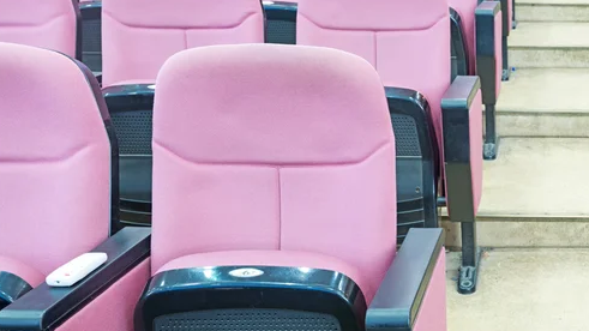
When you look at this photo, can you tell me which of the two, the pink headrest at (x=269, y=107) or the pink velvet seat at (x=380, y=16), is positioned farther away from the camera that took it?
the pink velvet seat
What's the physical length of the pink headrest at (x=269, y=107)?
0.50 m
